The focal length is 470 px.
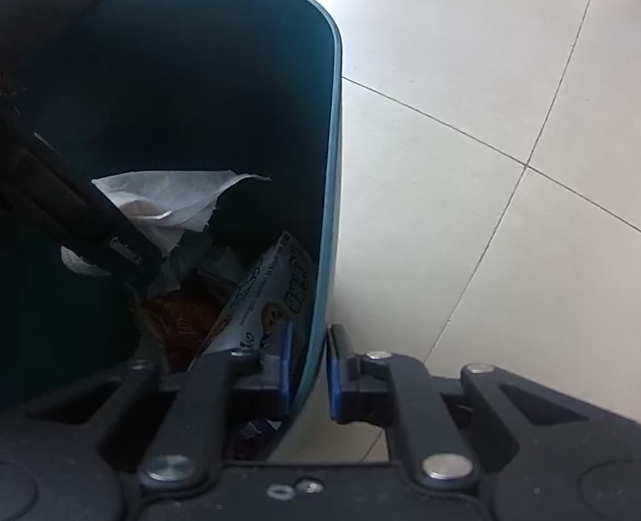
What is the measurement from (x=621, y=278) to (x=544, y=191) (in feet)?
0.433

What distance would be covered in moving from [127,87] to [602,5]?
798mm

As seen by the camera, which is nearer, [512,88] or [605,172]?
[605,172]

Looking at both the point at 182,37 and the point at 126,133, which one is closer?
the point at 182,37

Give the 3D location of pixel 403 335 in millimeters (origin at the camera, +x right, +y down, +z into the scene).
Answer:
(76, 70, 425)

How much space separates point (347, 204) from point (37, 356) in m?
0.331

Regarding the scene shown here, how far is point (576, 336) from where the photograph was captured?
0.412 m

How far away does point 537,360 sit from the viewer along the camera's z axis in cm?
40.6

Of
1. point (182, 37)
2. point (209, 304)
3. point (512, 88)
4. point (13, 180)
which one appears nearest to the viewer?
point (13, 180)

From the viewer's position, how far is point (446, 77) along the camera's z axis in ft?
1.811

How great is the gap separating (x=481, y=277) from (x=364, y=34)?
37.2cm

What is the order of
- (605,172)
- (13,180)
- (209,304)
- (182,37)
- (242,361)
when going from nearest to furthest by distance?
(242,361) < (13,180) < (182,37) < (209,304) < (605,172)

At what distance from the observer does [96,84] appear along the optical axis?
22.9cm

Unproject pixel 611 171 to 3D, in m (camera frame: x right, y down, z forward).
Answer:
(0.356, -0.101, 0.486)

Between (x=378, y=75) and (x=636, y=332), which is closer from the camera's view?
(x=636, y=332)

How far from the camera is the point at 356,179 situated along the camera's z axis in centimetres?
49.6

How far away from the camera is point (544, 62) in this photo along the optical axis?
0.562 metres

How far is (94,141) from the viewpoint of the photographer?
265 mm

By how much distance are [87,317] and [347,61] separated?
445 millimetres

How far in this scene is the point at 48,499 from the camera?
0.047m

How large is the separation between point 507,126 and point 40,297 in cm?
51.3

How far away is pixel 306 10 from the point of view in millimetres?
167

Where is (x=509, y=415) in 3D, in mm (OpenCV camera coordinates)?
(31, 26, 71)
